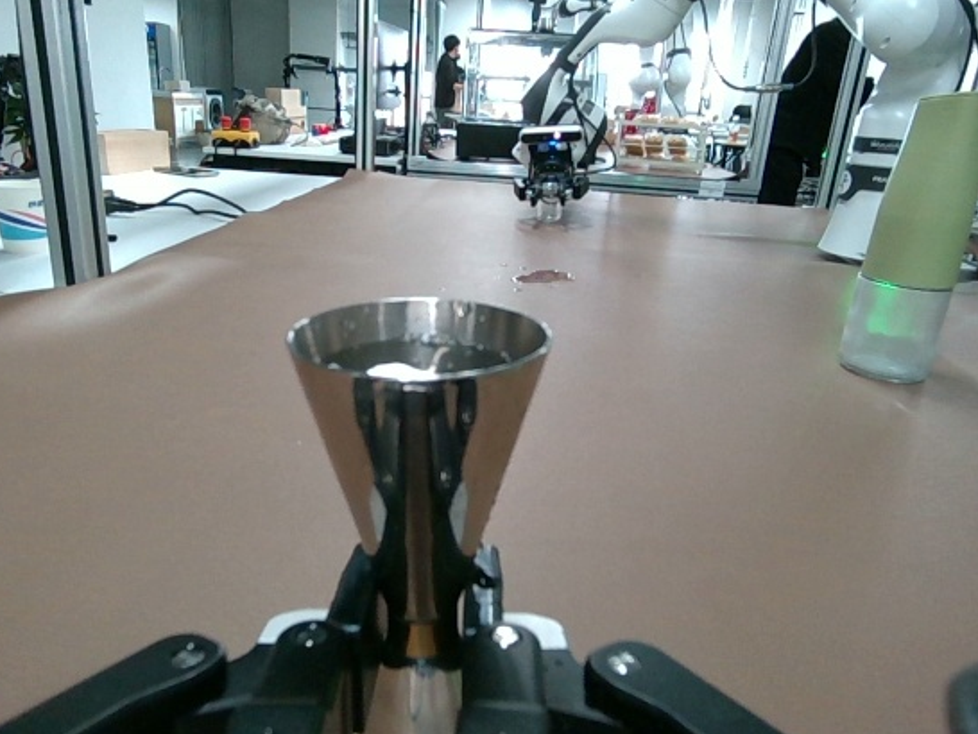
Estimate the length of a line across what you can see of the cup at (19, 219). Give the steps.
Real size ~ 8.9 cm
Edges: (12, 180), (26, 252)
Size in the image = sqrt((26 - 12)**2 + (252 - 180)**2) = 73 px
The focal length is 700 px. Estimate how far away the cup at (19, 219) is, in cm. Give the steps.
Distance from the camera = focal length * real size / size in the image = 700 * 8.9 / 73 = 85.3 cm
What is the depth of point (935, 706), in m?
0.264
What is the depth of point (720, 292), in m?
0.857
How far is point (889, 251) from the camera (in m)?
0.580
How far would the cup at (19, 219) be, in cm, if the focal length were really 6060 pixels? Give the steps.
Distance from the camera = focal length * real size / size in the image = 6060 * 8.9 / 73 = 738.8 cm
